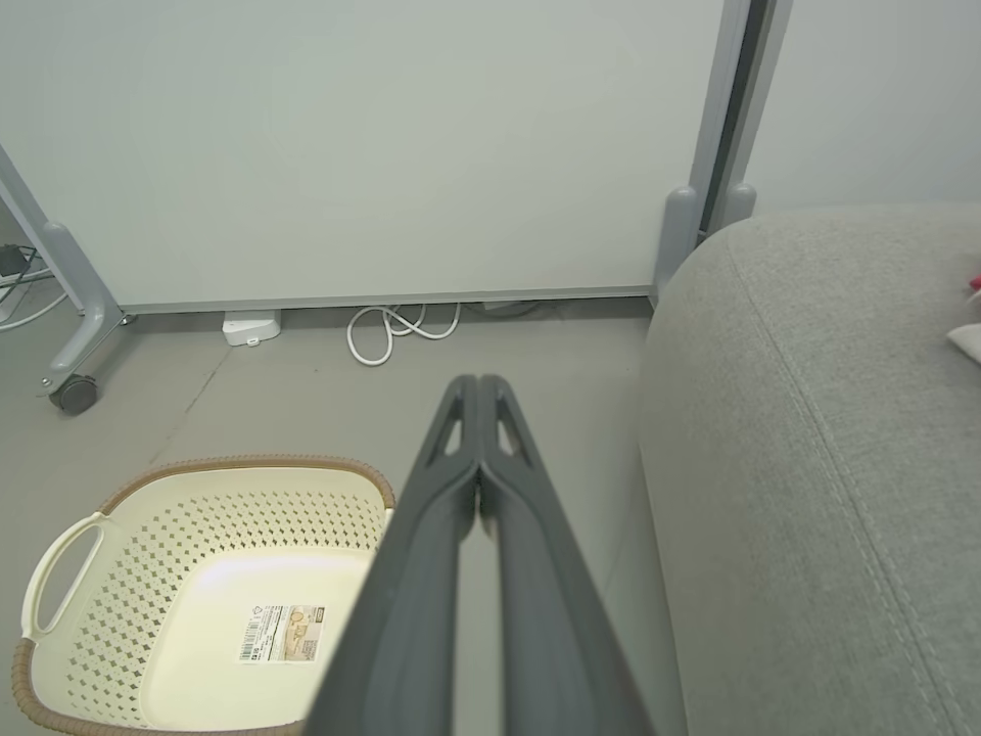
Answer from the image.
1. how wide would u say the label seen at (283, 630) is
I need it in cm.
5.3 centimetres
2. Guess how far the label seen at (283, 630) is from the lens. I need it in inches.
20.2 inches
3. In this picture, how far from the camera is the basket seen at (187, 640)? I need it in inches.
20.1 inches
